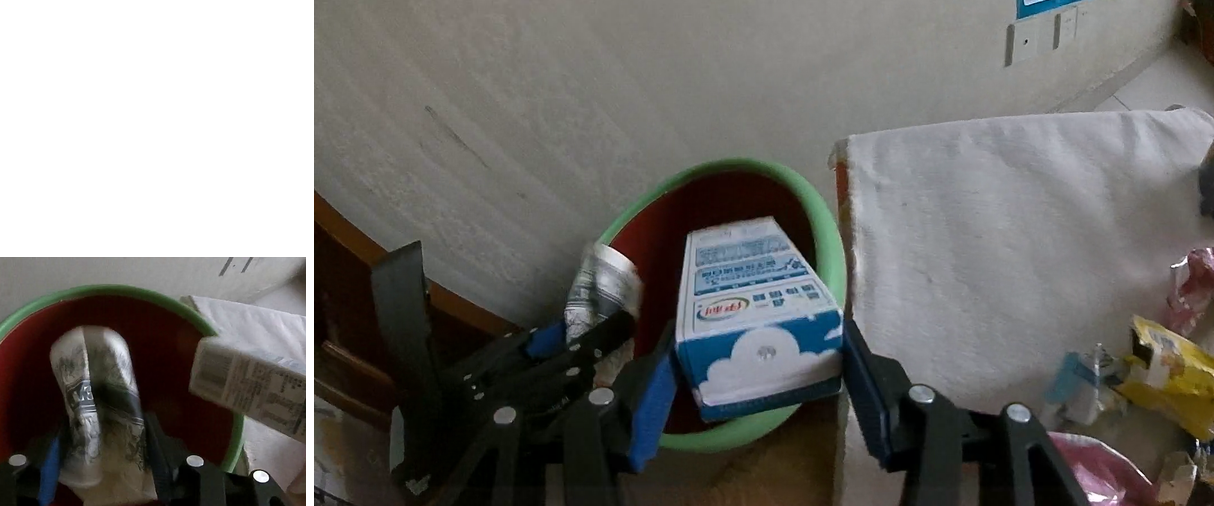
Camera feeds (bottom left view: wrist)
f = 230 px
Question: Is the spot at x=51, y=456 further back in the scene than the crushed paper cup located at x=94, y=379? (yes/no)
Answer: No

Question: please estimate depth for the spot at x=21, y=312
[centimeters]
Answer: 17.7

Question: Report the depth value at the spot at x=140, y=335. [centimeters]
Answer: 25.6

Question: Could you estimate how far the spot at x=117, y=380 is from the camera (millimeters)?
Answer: 110

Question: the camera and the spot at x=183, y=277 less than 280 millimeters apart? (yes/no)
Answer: No

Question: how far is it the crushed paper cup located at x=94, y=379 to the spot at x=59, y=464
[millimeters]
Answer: 45

